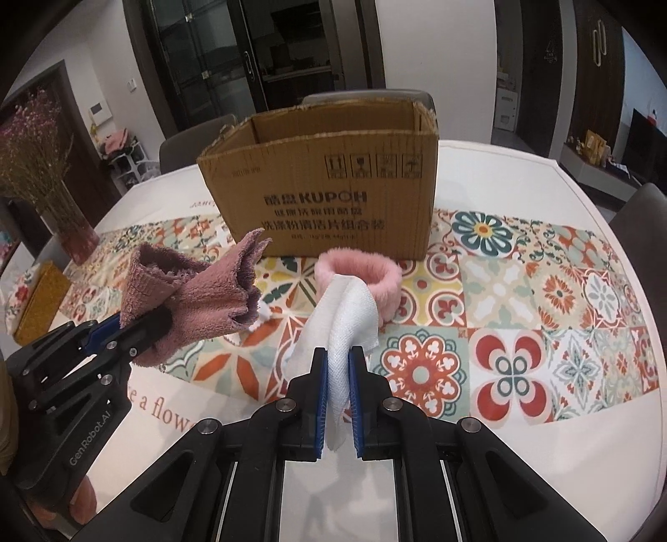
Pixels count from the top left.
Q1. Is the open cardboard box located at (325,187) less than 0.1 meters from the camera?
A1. No

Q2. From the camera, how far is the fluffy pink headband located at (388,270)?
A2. Approximately 0.219 meters.

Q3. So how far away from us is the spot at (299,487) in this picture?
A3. Close to 0.160 meters.

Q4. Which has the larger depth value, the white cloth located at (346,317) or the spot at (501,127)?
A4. It would be the spot at (501,127).

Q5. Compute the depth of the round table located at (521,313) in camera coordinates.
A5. I'd estimate 0.221 meters.

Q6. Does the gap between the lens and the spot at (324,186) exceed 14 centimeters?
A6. Yes

